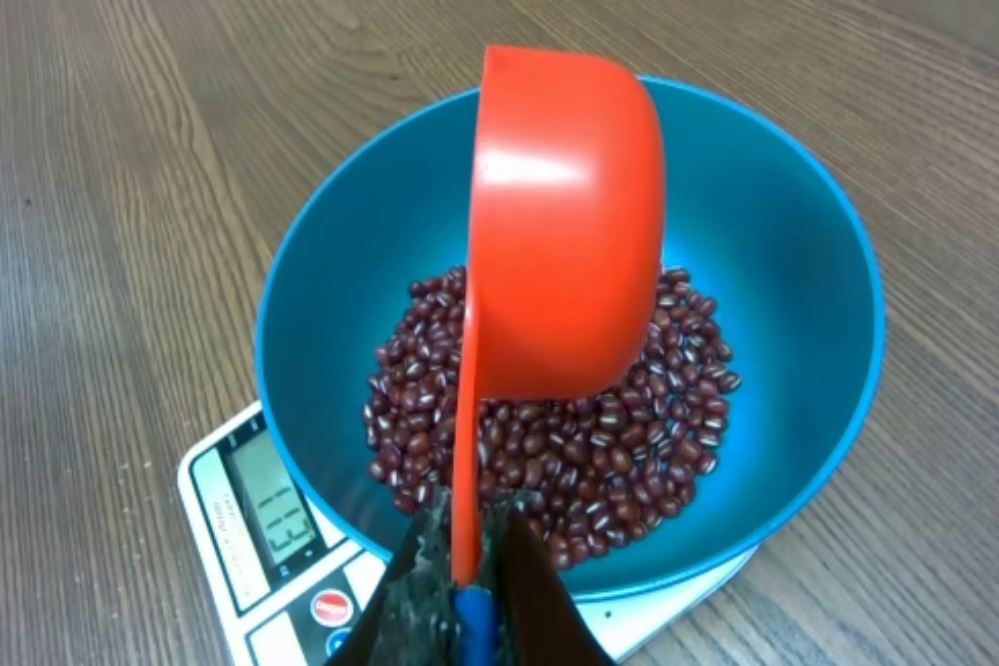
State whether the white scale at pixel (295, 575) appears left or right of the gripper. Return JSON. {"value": "left"}
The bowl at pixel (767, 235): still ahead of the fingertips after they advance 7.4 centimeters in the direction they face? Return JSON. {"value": true}
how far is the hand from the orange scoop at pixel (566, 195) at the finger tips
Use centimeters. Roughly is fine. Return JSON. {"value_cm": 5}
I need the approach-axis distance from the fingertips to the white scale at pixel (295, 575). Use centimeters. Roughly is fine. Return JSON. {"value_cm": 10}
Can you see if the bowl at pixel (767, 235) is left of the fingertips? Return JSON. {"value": false}
